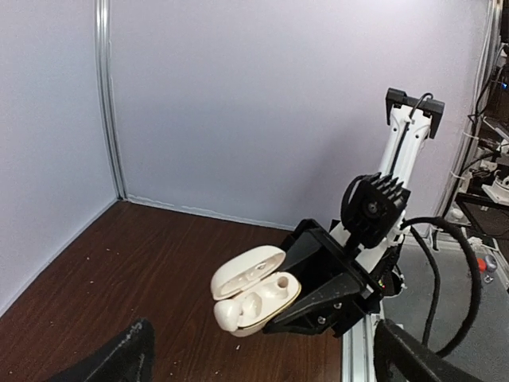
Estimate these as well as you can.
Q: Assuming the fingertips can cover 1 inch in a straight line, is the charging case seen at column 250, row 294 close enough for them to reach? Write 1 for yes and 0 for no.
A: 0
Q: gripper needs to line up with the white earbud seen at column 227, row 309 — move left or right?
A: left
